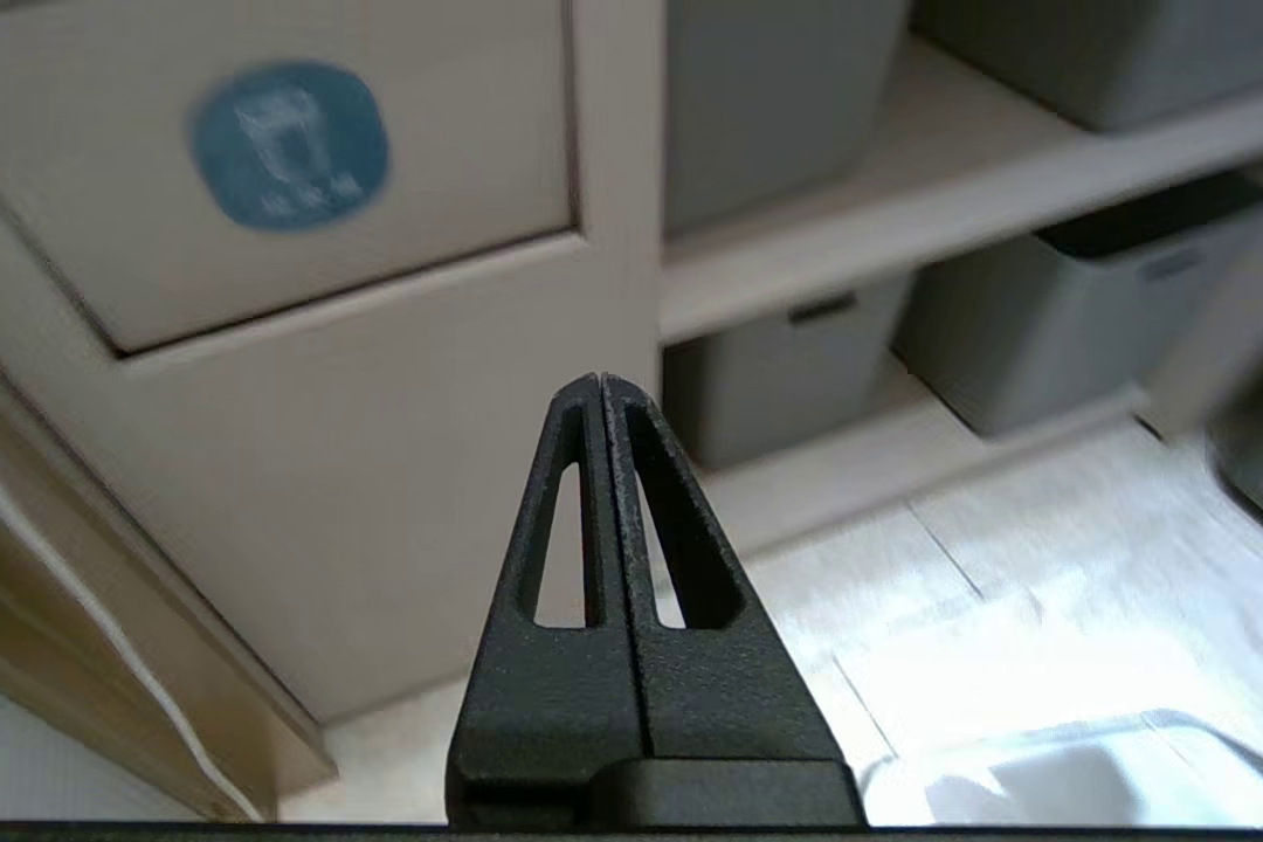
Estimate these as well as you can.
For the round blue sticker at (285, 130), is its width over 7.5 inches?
no

